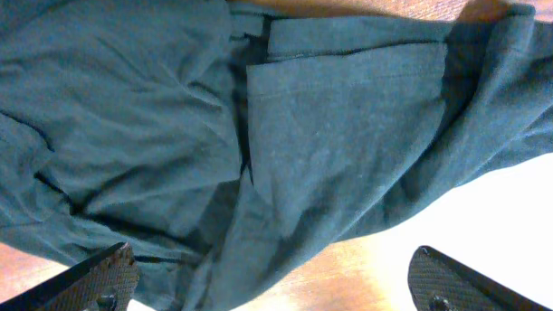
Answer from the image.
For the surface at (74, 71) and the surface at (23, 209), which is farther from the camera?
The surface at (23, 209).
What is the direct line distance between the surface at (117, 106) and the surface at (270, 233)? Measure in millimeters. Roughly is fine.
183mm.
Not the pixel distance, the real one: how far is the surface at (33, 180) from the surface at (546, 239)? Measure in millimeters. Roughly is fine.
515mm.
